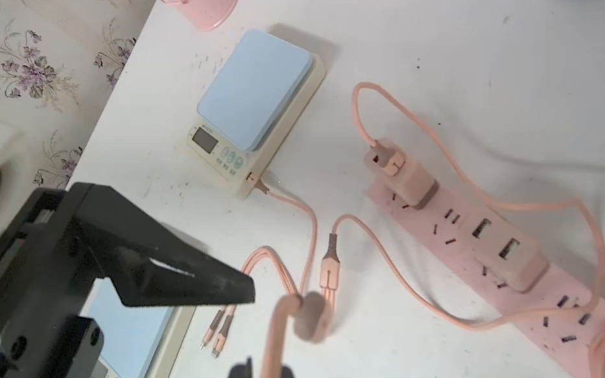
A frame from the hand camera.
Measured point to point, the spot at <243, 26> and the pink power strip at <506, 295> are 0.464 m apart.
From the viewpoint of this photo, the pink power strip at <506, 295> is 0.304 m away.
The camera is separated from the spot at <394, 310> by 0.365 m.
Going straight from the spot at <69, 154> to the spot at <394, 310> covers 0.658 m.
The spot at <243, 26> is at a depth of 0.604 m.
